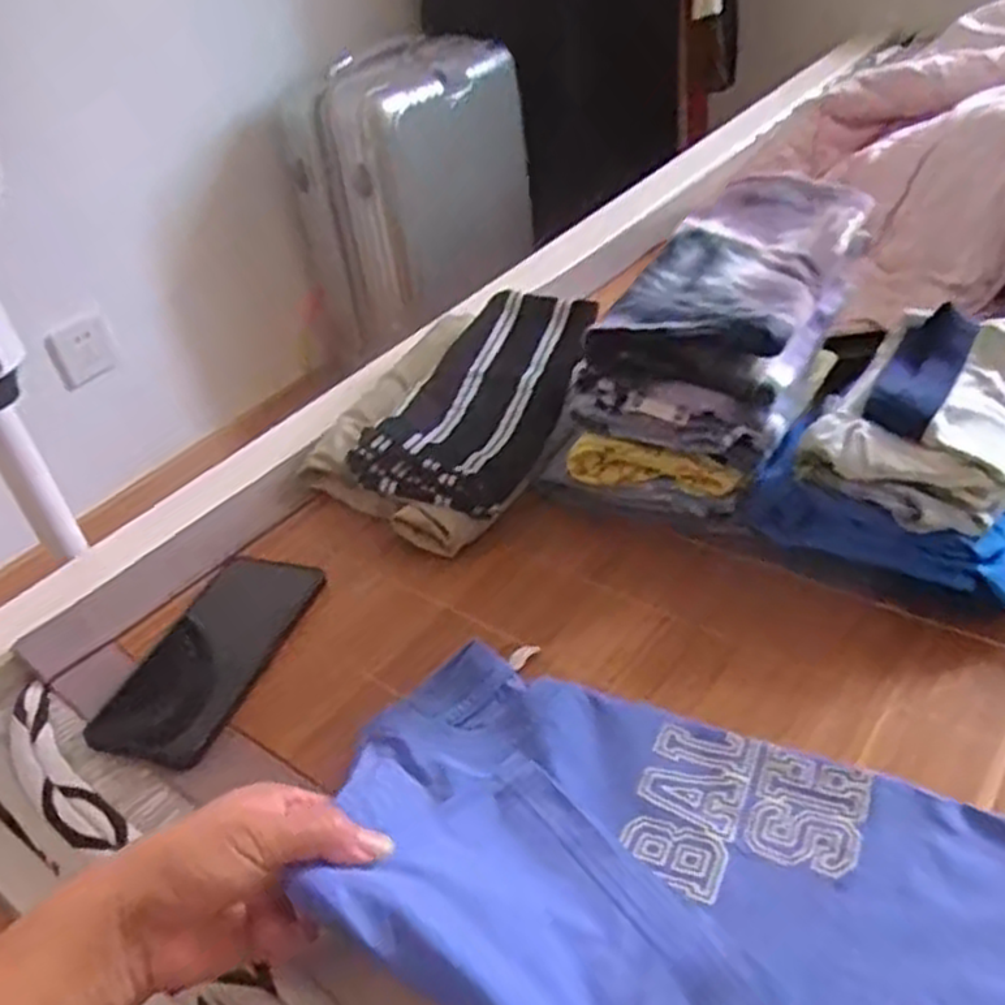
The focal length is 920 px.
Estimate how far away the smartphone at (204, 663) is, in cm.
59.2
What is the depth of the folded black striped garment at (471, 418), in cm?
71.8
